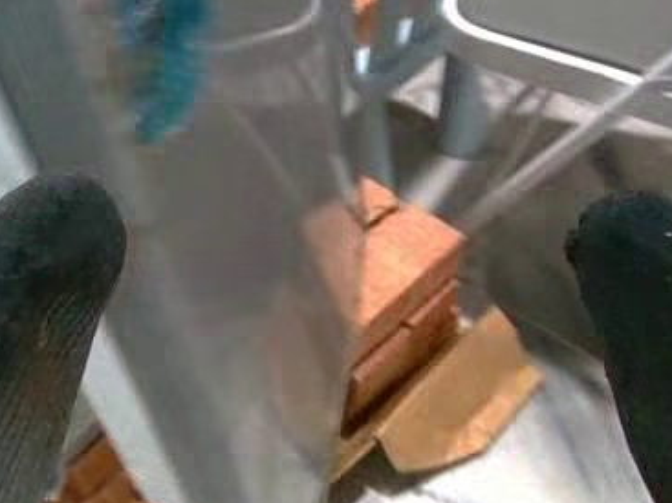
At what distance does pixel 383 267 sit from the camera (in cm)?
79.7

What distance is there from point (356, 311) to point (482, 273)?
32.5cm

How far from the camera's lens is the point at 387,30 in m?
0.856

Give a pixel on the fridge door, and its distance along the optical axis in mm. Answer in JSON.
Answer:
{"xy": [79, 119], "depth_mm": 234}

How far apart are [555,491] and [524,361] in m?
0.147

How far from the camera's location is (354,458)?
0.778m

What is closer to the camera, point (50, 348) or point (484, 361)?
point (50, 348)

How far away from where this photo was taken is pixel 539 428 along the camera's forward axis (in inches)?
34.37

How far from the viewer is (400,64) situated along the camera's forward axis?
89.4 cm

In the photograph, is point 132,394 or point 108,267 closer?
point 108,267

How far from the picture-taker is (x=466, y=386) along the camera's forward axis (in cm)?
85.7

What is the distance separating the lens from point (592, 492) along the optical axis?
0.826m

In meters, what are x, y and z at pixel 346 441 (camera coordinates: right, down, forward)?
(0.010, 0.207, 0.833)

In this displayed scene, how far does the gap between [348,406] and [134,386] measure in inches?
20.12

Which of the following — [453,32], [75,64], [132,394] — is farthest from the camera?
[453,32]

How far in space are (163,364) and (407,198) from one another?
0.787 metres

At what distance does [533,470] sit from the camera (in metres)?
0.843

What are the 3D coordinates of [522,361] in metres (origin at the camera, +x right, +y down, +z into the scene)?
(0.219, 0.128, 0.902)
